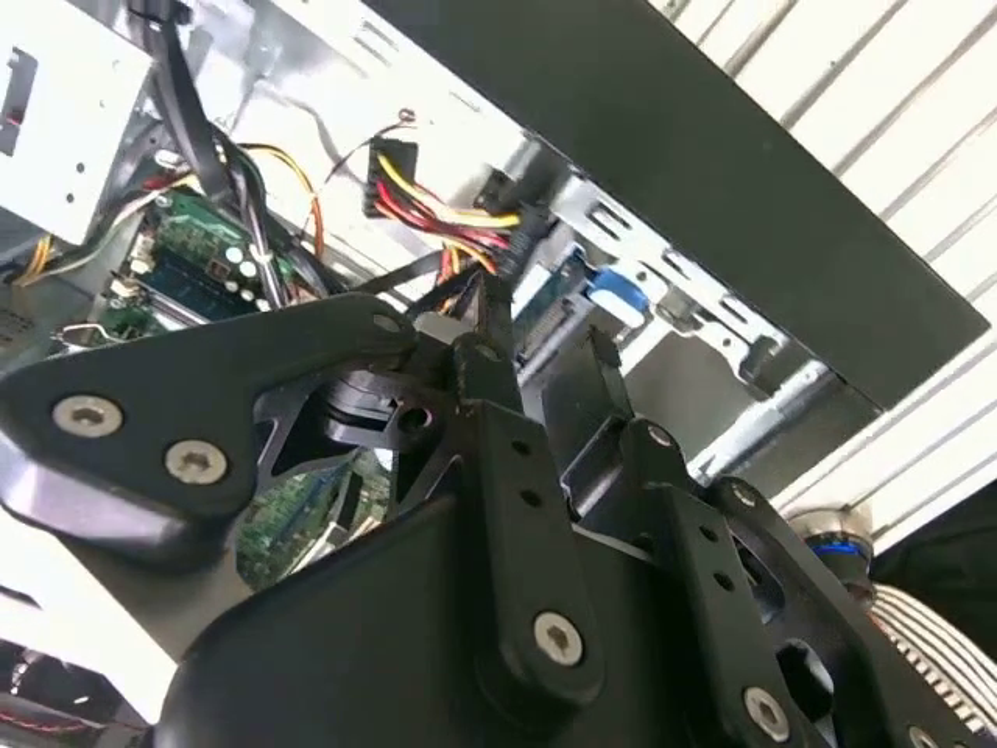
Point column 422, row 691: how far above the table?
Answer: 0.294 meters.
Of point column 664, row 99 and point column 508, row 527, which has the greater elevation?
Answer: Point column 508, row 527.
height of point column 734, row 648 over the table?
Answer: 0.283 meters.
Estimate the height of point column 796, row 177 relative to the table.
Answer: 0.177 meters.
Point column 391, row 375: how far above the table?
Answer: 0.238 meters.
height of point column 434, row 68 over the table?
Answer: 0.172 meters.
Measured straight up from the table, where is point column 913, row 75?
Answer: 0.000 meters.
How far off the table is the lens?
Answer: 0.328 meters.
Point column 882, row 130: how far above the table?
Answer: 0.000 meters.
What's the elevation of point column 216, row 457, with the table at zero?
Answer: 0.275 meters.
